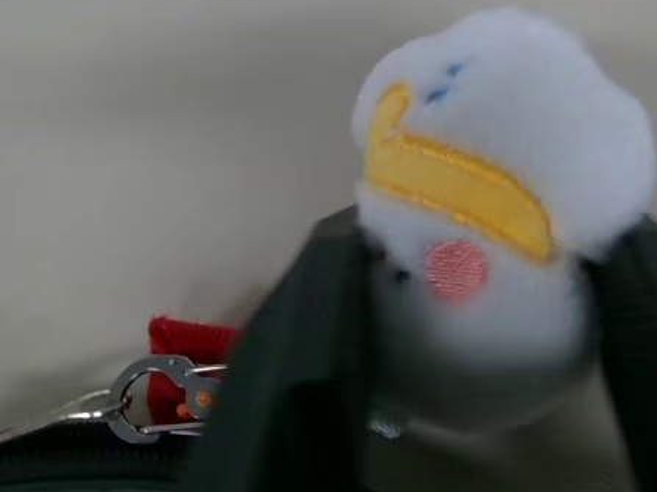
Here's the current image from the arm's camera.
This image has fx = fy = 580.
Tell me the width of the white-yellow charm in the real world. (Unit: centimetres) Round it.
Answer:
Around 4cm.
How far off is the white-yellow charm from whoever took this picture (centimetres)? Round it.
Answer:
Around 7cm.
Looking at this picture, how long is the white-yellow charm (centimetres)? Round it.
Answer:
Around 6cm.
